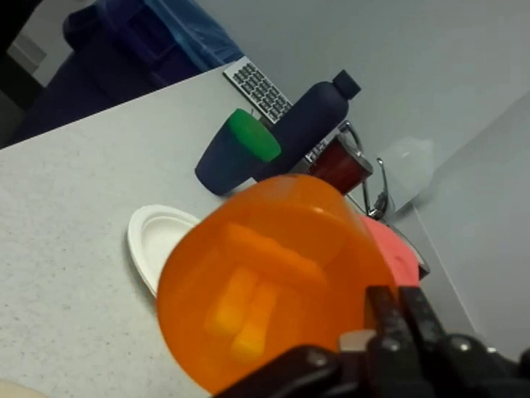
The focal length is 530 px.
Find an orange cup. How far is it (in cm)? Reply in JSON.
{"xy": [274, 266], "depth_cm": 17.7}
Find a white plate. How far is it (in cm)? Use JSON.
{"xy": [161, 224], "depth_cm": 51.3}
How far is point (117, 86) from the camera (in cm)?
151.3
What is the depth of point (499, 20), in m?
1.55
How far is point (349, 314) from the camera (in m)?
0.18
